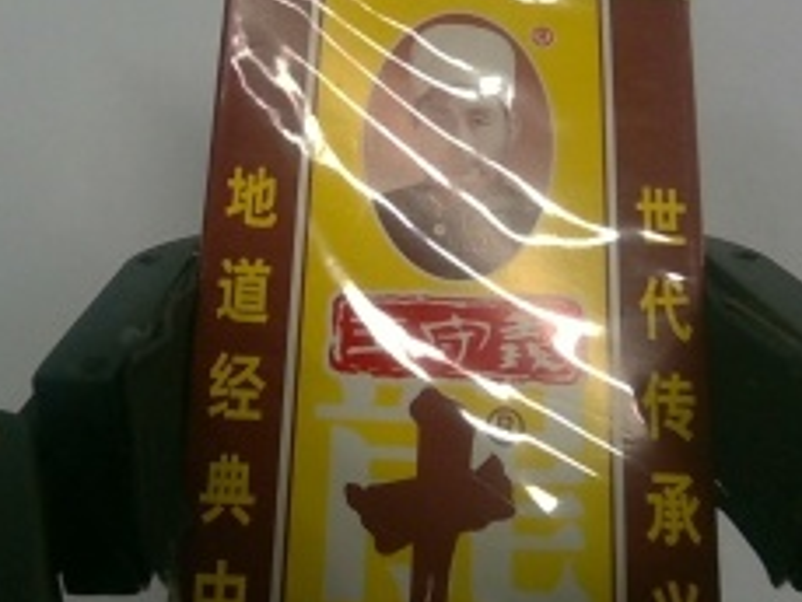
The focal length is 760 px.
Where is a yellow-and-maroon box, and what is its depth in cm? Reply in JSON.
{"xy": [450, 463], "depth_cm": 8.0}
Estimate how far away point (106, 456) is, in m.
0.067
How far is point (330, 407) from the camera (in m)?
0.082
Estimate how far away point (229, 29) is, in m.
0.093
